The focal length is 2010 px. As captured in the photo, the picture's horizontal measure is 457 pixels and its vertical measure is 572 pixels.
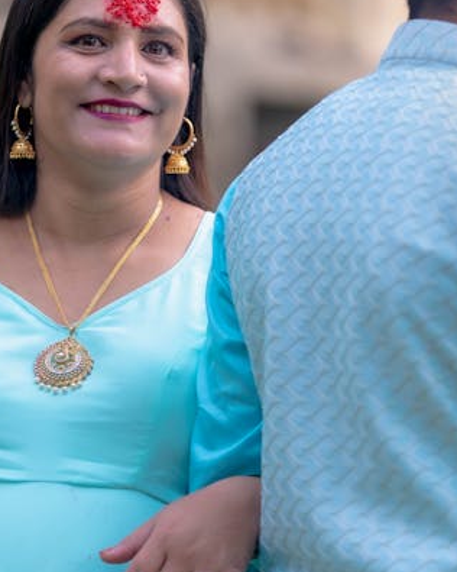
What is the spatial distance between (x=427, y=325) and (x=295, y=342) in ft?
0.62

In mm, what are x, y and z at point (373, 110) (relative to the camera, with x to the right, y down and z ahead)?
(156, -187, 2154)

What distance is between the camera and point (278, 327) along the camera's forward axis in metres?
2.17

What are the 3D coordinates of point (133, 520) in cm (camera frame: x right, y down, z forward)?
(-12, 29, 249)

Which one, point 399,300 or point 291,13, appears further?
point 291,13

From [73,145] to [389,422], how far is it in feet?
2.41

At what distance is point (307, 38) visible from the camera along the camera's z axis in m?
7.87

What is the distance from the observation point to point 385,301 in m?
2.04

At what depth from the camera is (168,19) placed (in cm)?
263

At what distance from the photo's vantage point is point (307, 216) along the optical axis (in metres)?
2.15

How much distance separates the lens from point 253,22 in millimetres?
7632

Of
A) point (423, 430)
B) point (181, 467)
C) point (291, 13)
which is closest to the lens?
point (423, 430)

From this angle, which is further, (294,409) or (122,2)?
(122,2)

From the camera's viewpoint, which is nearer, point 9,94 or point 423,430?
point 423,430

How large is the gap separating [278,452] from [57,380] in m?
0.47

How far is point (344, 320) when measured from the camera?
2.08m

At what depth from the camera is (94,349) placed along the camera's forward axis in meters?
2.57

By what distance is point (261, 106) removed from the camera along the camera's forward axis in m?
7.64

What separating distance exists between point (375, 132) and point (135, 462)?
0.62m

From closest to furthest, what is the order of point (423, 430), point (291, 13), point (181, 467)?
point (423, 430) < point (181, 467) < point (291, 13)

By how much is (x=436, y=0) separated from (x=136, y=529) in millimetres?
730

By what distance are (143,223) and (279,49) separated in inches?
198

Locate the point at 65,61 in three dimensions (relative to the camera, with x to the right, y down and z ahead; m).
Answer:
(-0.21, -0.29, 2.58)
